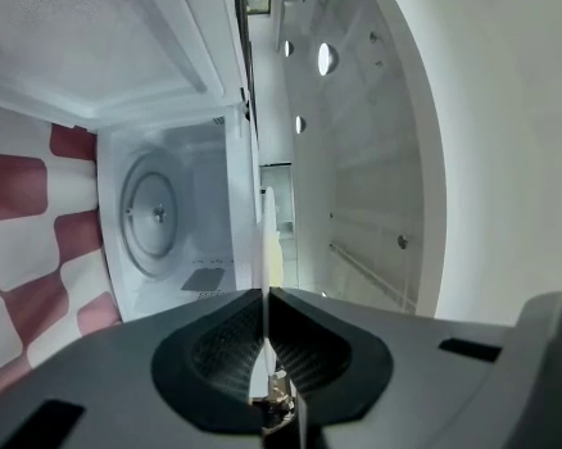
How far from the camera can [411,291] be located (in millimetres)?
3183

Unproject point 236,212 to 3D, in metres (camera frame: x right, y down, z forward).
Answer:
(-0.053, -0.014, 0.231)

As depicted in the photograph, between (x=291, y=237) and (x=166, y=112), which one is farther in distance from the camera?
(x=291, y=237)

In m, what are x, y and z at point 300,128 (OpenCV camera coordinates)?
(0.651, -2.870, 5.420)

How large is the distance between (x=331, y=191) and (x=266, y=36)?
19.867ft

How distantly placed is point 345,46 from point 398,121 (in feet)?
8.670

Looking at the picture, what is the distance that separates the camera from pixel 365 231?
4.781 m

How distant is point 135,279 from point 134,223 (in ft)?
0.312

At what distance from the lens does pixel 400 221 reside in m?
3.425

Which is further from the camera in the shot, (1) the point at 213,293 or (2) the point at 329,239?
(2) the point at 329,239

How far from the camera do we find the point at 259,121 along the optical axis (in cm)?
613.5

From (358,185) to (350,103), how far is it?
6.942 feet

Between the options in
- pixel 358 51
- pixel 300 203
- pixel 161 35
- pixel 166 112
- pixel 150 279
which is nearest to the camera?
pixel 161 35

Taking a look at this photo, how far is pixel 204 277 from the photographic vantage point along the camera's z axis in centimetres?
39.3

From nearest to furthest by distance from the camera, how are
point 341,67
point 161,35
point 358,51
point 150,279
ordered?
point 161,35, point 150,279, point 358,51, point 341,67

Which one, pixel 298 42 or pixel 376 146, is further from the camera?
pixel 298 42

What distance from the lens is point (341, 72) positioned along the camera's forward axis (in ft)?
13.436

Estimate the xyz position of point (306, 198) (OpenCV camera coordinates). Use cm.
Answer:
(83.0, -85.1, 634.2)

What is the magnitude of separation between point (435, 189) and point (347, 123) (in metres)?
4.380

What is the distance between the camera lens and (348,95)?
4197mm

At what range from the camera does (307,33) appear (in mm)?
4134

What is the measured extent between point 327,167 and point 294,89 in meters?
2.839

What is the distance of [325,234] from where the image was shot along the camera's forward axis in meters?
6.620
